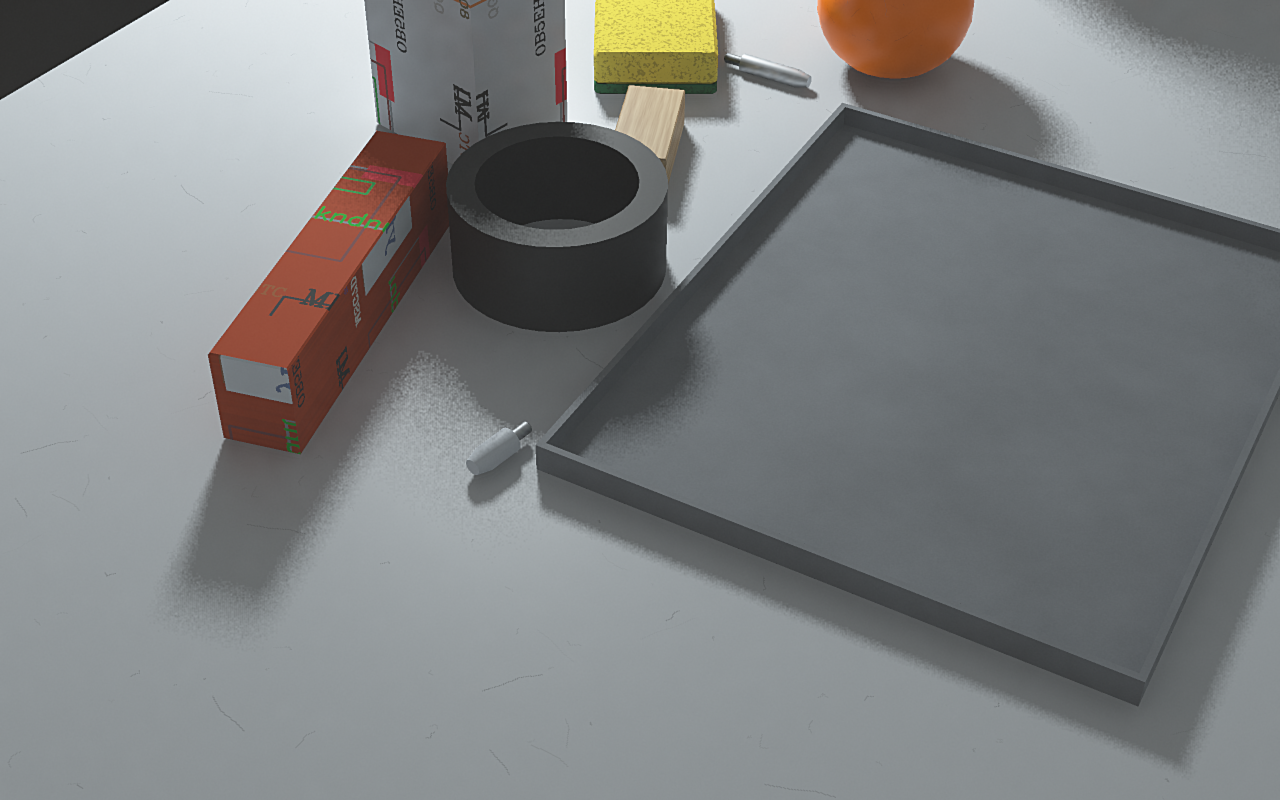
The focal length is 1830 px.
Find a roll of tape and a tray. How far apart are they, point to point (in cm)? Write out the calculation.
Roll of tape: at (562, 261), depth ≈ 81.2 cm
Tray: at (954, 392), depth ≈ 80.2 cm
Offset in the image plane ≈ 18.2 cm
Depth offset = 81.2 − 80.2 = 1.0 cm
Total distance = √(offset in the image plane² + depth offset²) = √(18.2² + 1.0²) = 18.2 cm
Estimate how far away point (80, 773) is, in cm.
64.8
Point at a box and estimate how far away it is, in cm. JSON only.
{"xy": [331, 294], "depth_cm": 78.0}
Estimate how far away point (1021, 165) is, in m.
0.93
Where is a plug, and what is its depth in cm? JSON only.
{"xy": [497, 449], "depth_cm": 76.2}
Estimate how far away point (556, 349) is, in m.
0.83
